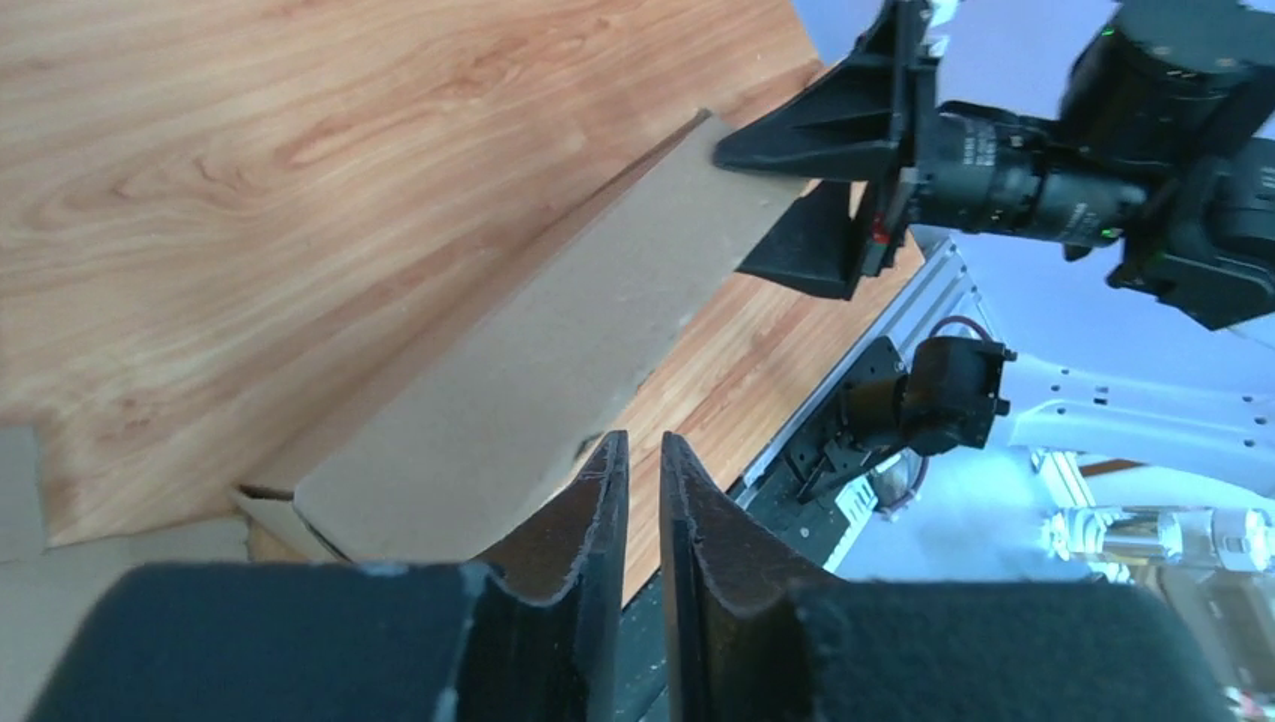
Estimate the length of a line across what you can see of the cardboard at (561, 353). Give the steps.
Real span ≈ 23.9 cm
Endpoints: (328, 547), (774, 177)
Span in pixels = √((774 - 328)² + (547 - 177)²) = 579 px
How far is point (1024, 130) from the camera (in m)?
0.314
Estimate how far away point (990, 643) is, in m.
0.031
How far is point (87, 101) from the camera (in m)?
0.329
